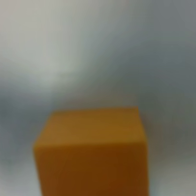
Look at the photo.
Tell me the gap between the fingertips and the orange cube at (x=94, y=165). In m, please. -> Roughly 0.01 m.
